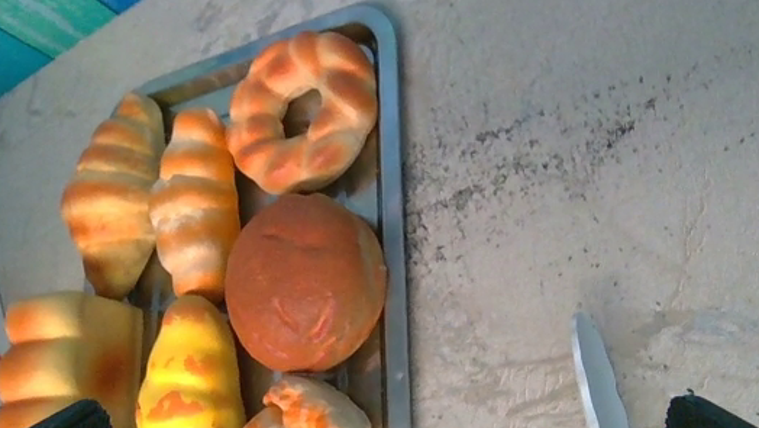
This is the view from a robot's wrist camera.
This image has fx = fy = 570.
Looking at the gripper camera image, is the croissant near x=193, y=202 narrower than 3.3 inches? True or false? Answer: True.
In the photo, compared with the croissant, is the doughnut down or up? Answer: Up.
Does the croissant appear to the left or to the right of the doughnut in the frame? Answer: Left.
